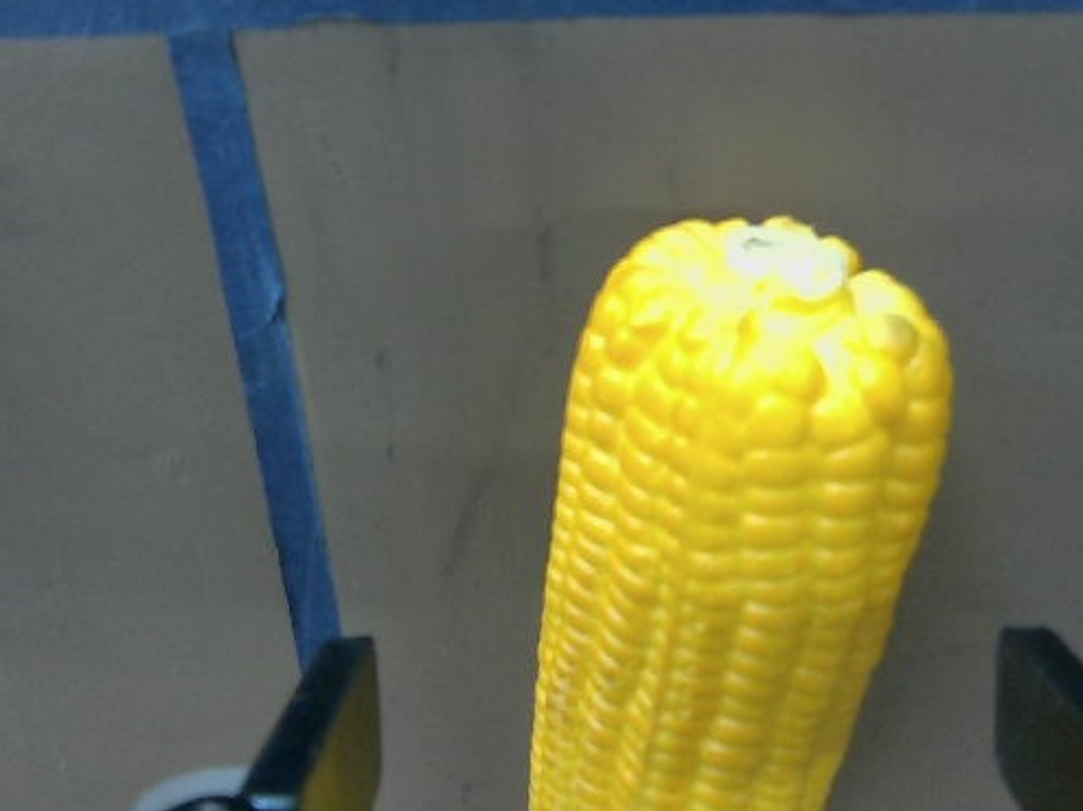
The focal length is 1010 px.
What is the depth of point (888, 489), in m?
0.123
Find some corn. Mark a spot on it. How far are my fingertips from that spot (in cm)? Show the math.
Where the fingertips would meet: pixel (678, 656), depth ≈ 16.0 cm
Corn: pixel (757, 410), depth ≈ 11.7 cm
Ahead = object depth - fingertip depth = 11.7 - 16.0 = -4.3 cm
Right of the fingertips ≈ 0.6 cm
Down from the fingertips ≈ -4.4 cm
Total distance = sqrt(ahead^2 + right^2 + down^2) = sqrt((-4.3)^2 + 0.6^2 + (-4.4)^2) = 6.2 cm
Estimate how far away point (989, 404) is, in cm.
16.3
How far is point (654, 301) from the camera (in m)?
0.125
